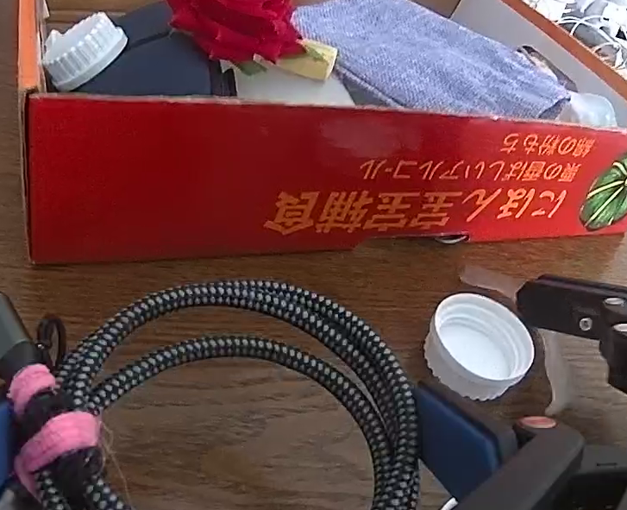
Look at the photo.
Range to the white-capped bottle @ (90,53)?
1. 45.3 cm
2. 8.7 cm
3. 15.1 cm
4. 26.2 cm
Answer: 4
In this picture, how far from the camera is the white bottle cap @ (479,355)?
1. 23.4 cm
2. 37.1 cm
Answer: 1
How far does the red cardboard box @ (315,182) lie from the point of view of this shot?
1. 10.7 cm
2. 23.2 cm
Answer: 2
Estimate depth: the spot at pixel (421,165).
1. 24.6 cm
2. 8.9 cm
3. 5.4 cm
4. 14.8 cm
Answer: 1
what is distance of the purple cloth @ (418,61) to the camera
1. 103.0 cm
2. 17.1 cm
3. 31.1 cm
4. 56.6 cm
Answer: 3
the depth at the spot at pixel (49,429)?
1. 11.7 cm
2. 7.5 cm
3. 18.1 cm
4. 4.8 cm
Answer: 1
